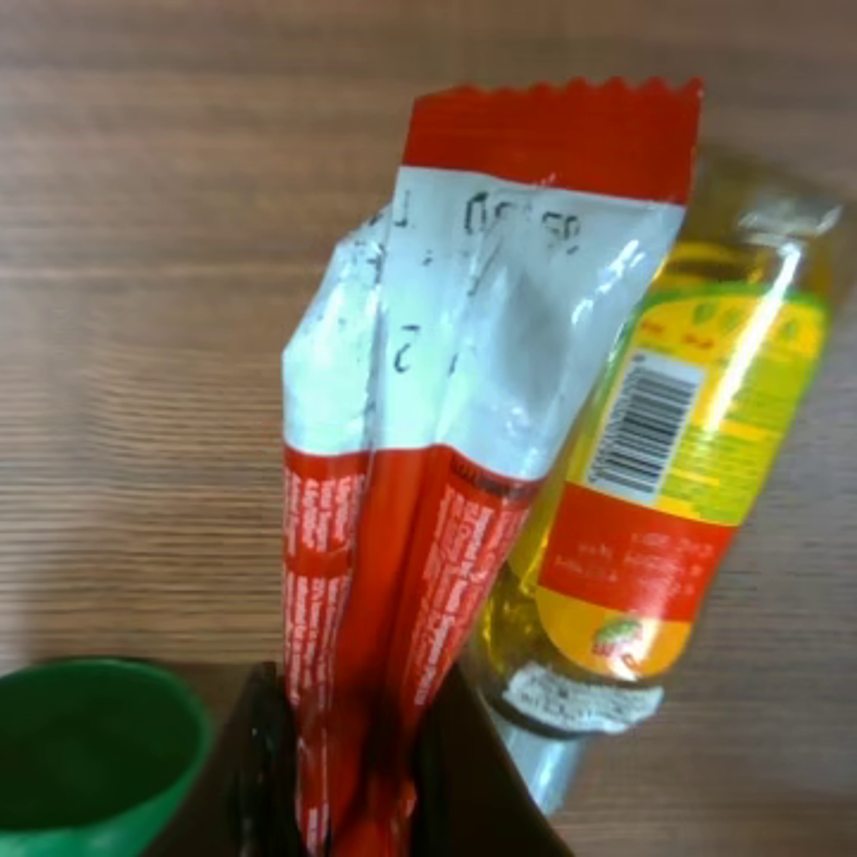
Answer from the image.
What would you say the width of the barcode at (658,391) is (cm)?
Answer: 1.6 cm.
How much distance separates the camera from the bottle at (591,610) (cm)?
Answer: 17.5 cm.
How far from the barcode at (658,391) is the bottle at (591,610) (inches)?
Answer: 2.0 in.
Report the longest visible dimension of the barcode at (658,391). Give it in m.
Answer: 0.030 m.
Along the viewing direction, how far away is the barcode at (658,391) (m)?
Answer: 0.163 m.
